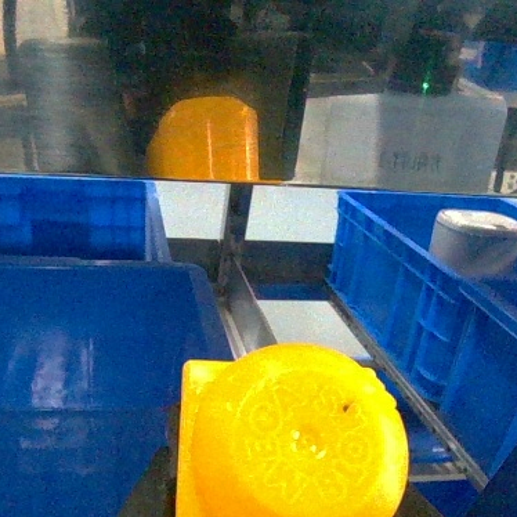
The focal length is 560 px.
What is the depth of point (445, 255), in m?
0.934
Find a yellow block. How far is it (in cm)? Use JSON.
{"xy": [292, 462], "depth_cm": 6.9}
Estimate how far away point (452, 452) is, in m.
0.656
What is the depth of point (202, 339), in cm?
44.1
